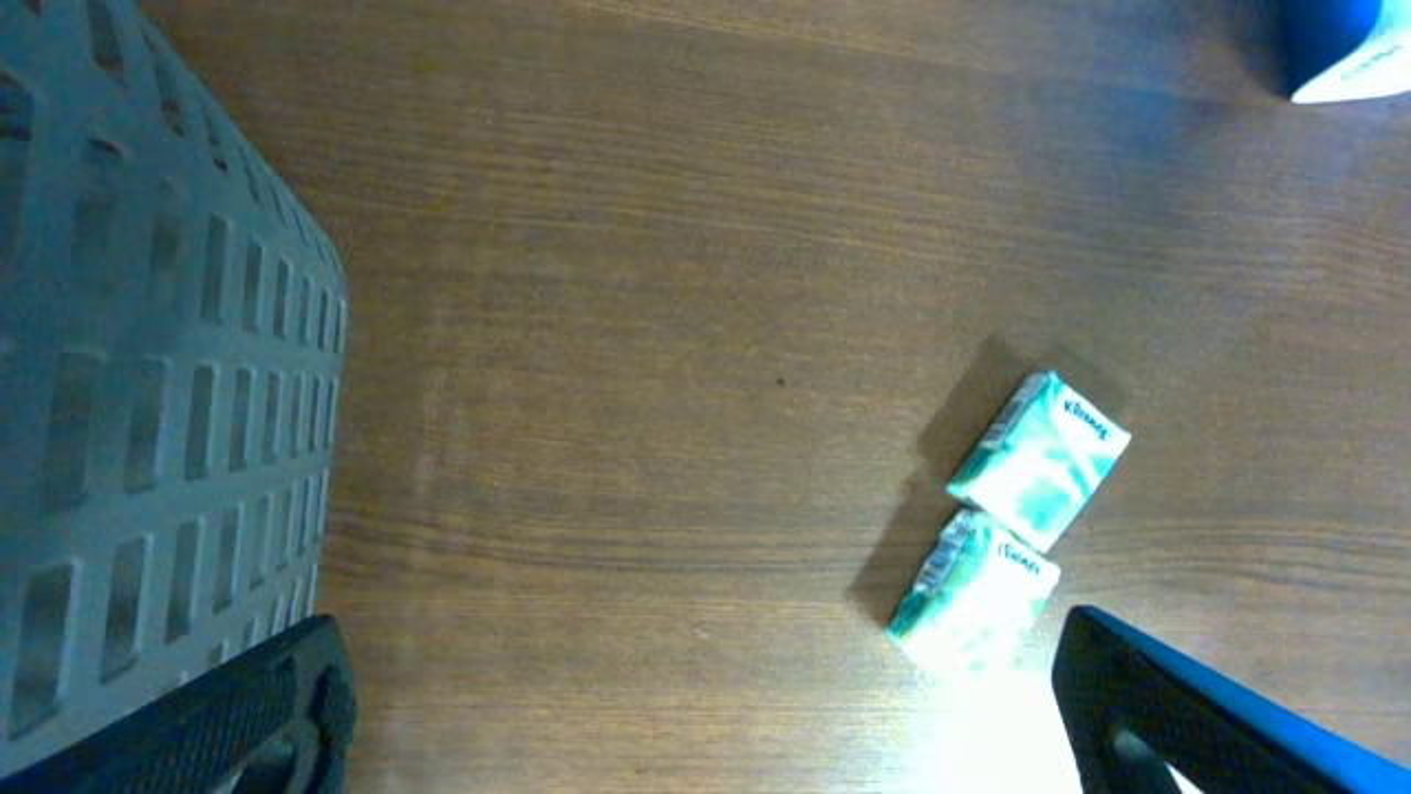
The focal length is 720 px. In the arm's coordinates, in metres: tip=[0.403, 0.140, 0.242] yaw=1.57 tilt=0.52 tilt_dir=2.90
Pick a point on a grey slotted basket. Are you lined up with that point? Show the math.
Grey slotted basket: at (173, 287)
Spot straight below the gripper: (635, 492)
Gap right in the picture ≈ -0.104 m
Gap up in the picture ≈ 0.058 m
Picture right, in the arm's axes = (cos(yaw), sin(yaw)) = (cos(1.57), sin(1.57)) = (0.001, 1.000)
Picture up, in the arm's axes = (-sin(yaw), cos(yaw)) = (-1.000, 0.001)
Move = gap right * picture right + gap up * picture up = -0.104 * (0.001, 1.000) + 0.058 * (-1.000, 0.001) = (-0.058, -0.104) m
Target = tip + move = (0.403, 0.140) + (-0.058, -0.104) = (0.345, 0.036) m
Length of the move = sqrt((-0.058)^2 + (-0.104)^2) = 0.119 m
Lined up (within 0.02 m)? 0.119 >= 0.02, so no
